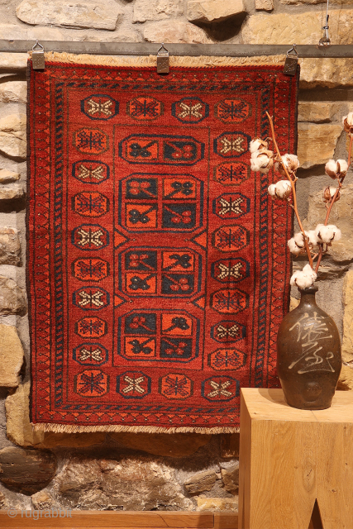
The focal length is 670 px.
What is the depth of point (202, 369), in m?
1.953
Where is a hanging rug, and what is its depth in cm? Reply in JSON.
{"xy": [152, 242], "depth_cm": 192.9}
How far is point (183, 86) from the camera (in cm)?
190.0
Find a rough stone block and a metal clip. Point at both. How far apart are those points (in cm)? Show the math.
Rough stone block: at (121, 483), depth ≈ 203.2 cm
Metal clip: at (291, 61), depth ≈ 187.4 cm
Offset across the image ≈ 132.8 cm
Depth offset = 203.2 - 187.4 = 15.8 cm
Distance = √(offset across the image² + depth offset²) = √(132.8² + 15.8²) = 133.7 cm
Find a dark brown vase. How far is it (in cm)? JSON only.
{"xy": [308, 355], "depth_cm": 166.8}
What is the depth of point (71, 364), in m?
1.958
